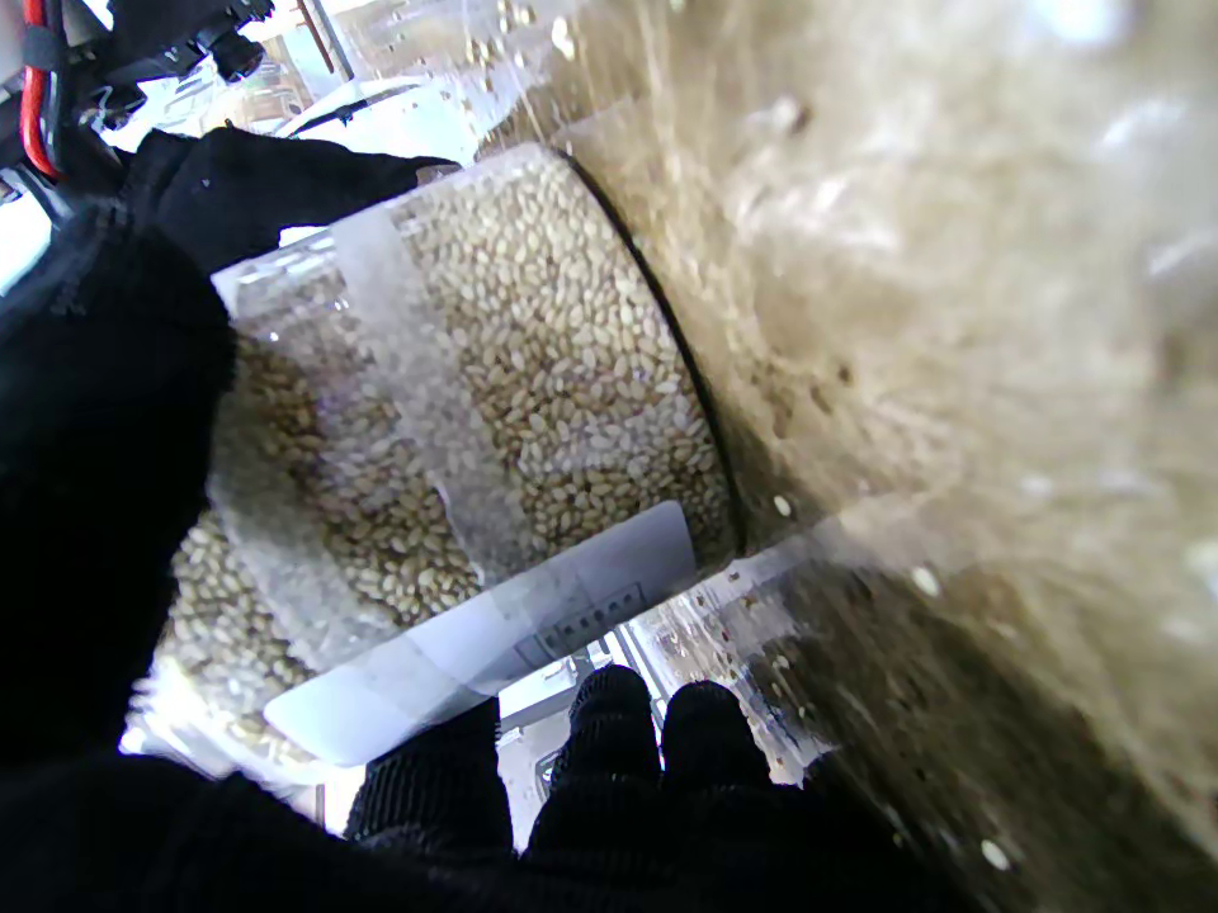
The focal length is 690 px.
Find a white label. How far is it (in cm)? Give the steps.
Pixel: (412, 682)
Endpoints: (297, 742), (690, 542)
Apparent size = √((690 - 297)² + (742 - 542)²) = 441 px
Actual size ≈ 5.5 cm
Depth = focal length · actual size / apparent size = 690 · 5.5 / 441 = 8.6 cm
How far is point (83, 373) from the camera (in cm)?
5.9
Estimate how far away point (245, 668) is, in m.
0.078
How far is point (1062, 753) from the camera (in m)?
0.053
